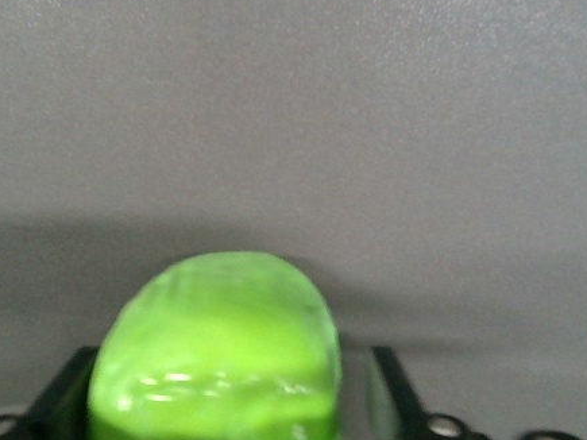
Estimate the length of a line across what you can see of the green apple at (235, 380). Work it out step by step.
Physical size ≈ 6.3 cm
Edge pixels: (91, 380), (339, 380)
Size in the image = 339 - 91 = 248 px
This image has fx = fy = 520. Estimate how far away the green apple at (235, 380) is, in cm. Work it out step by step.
Depth = focal length · physical size / size in the image = 520 · 6.3 / 248 = 13.2 cm
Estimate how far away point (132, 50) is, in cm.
17.3
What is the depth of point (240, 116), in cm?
17.4
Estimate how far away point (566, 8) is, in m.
0.17
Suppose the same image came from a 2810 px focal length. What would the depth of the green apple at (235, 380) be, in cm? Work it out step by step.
Depth = focal length · physical size / size in the image = 2810 · 6.3 / 248 = 71.4 cm
